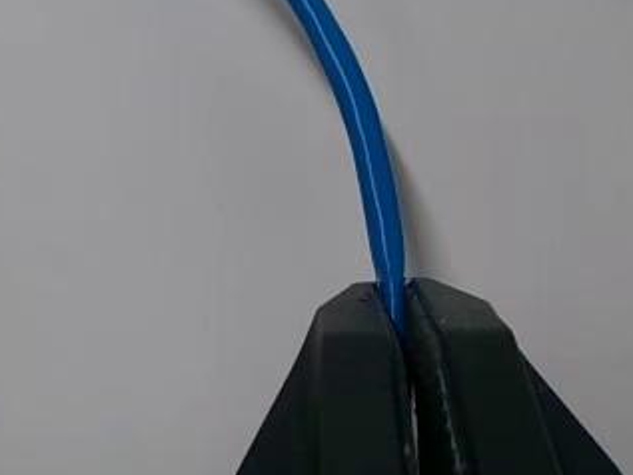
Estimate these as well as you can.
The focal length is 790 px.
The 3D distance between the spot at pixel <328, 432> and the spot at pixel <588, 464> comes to 2 cm.
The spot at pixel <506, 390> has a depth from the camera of 7 cm.
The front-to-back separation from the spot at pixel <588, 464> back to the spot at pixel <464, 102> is 7 cm.
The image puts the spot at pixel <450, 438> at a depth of 7 cm.
